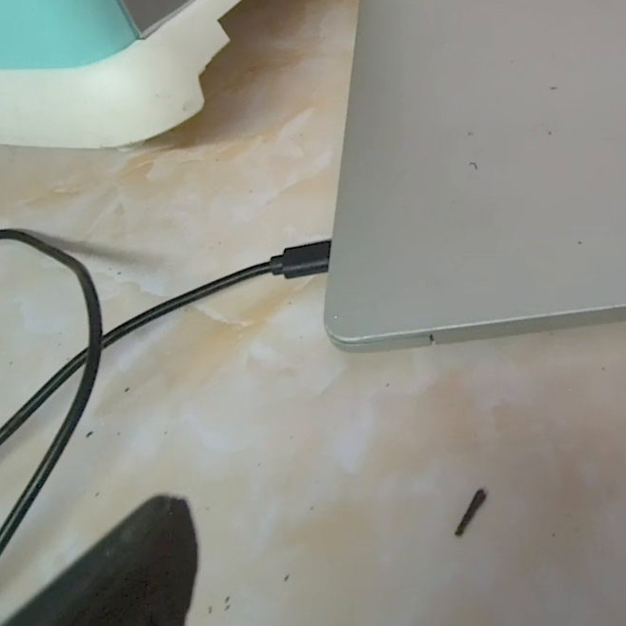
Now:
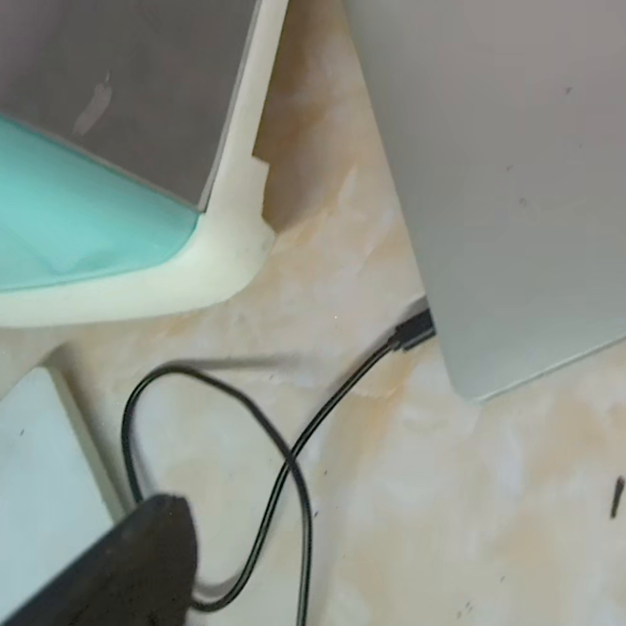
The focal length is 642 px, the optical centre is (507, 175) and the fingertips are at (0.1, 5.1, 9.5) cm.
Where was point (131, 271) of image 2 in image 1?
[38, 68]
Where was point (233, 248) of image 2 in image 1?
[156, 87]
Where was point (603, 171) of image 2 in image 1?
[564, 169]
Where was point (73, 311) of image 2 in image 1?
out of view
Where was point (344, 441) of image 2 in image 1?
[167, 361]
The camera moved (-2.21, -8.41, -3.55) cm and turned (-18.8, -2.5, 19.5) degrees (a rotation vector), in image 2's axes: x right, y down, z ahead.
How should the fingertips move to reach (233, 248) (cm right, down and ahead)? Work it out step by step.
Same point in image 1: (156, 87)
Lens distortion: small
Without the rotation = (156, 87) rotated by (18.8, 2.5, -19.5) degrees = (122, -6)
Parallax in y = -6 - 248 = -254 px
Pixels from centre = -6 - 175 = -181 px
Depth = (focal length · move down - pixels from centre · move ahead) / parallax = (642 · (-8.41) - (-181) · (-3.55)) / (-254) = (-5399.22 - 642.55) / (-254) = -6041.77 / (-254) = 23.8 cm
Right of the camera ≈ -10.2 cm
Down from the camera ≈ 2.5 cm
From the fingertips = (right, down, depth) - fingertips = (-10.2, 2.5, 23.8) - (0.1, 5.1, 9.5) = (-10.3, -2.6, 14.3) cm
Between the fingers? no
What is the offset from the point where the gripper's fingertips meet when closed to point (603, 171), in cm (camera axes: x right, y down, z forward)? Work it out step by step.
Same point in image 1: (564, 169)
Lens distortion: small
Without the rotation = (564, 169) rotated by (18.8, 2.5, -19.5) degrees = (554, -72)
Parallax in y = -72 - 171 = -243 px
Pixels from centre = -72 - 175 = -247 px
Depth = (focal length · move down - pixels from centre · move ahead) / parallax = (642 · (-8.41) - (-247) · (-3.55)) / (-243) = (-5399.22 - 876.85) / (-243) = -6276.07 / (-243) = 25.8 cm
Right of the camera = (x - centre x) · depth / focal length = (603 - 507) · 25.8 / 642 = 3.9 cm
Down from the camera = (y - centre y) · depth / focal length = (171 - 175) · 25.8 / 642 = -0.2 cm
From the fingertips = (right, down, depth) - fingertips = (3.9, -0.2, 25.8) - (0.1, 5.1, 9.5) = (3.8, -5.3, 16.3) cm
Between the fingers? no
